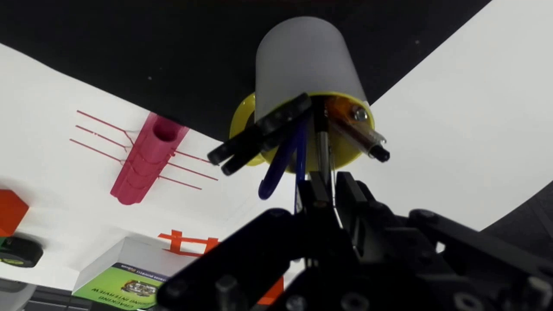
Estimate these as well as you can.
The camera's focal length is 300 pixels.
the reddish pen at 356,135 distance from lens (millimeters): 175
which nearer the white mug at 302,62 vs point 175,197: white mug at 302,62
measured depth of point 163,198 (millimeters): 441
